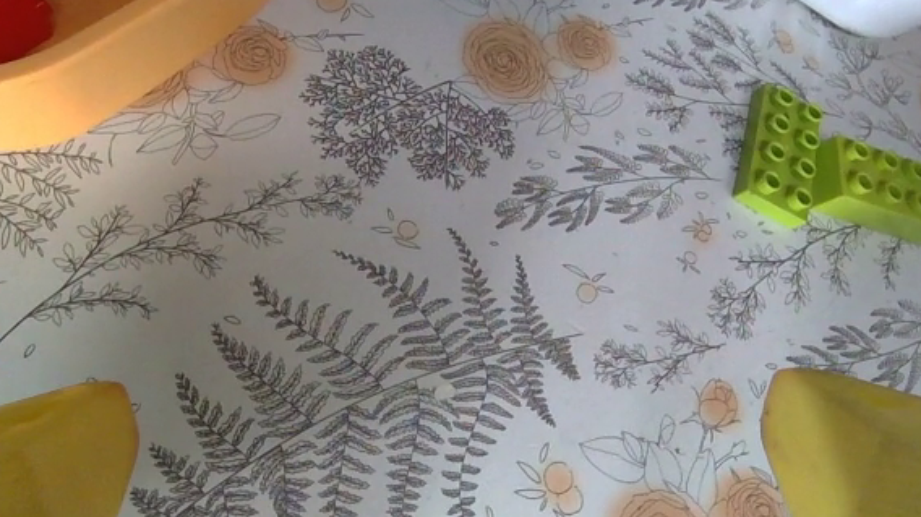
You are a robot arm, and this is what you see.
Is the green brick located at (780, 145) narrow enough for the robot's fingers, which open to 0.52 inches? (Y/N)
N
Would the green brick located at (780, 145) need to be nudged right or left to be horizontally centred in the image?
Left
